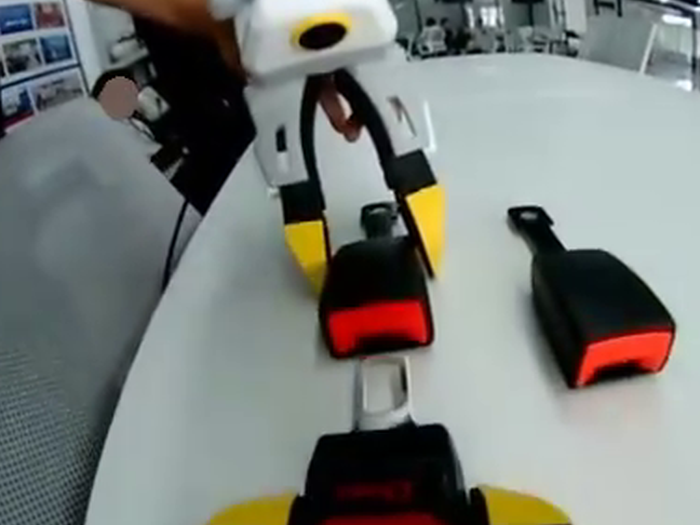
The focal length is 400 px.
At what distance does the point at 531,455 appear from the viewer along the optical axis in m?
0.12

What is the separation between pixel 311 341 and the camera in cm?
19.6

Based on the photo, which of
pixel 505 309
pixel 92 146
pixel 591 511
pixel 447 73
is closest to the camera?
pixel 591 511

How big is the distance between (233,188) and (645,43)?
1432 mm

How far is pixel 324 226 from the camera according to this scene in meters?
0.22

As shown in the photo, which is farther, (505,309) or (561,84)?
(561,84)

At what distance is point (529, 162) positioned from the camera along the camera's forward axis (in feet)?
1.12

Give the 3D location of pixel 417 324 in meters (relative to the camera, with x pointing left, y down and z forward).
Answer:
(-0.029, 0.027, 0.167)

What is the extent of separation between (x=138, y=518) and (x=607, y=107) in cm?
75.6

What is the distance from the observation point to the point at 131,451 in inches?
6.17

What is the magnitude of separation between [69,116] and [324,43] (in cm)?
27.3

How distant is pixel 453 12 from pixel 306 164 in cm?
662.4

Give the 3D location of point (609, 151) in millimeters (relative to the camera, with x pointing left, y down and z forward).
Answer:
(-274, -131, 347)

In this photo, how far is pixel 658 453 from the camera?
10.0cm

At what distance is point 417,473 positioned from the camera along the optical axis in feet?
0.34

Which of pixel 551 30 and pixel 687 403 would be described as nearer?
pixel 687 403

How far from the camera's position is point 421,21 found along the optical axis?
17.744 ft

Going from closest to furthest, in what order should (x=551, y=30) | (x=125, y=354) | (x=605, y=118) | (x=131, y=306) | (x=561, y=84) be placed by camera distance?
1. (x=125, y=354)
2. (x=131, y=306)
3. (x=605, y=118)
4. (x=561, y=84)
5. (x=551, y=30)

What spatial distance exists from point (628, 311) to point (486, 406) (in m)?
0.07

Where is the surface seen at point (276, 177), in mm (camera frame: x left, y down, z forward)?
(40, -47, 209)

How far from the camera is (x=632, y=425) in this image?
0.374 feet

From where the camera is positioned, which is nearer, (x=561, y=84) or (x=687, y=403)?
(x=687, y=403)

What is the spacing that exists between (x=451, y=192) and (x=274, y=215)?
0.15 metres
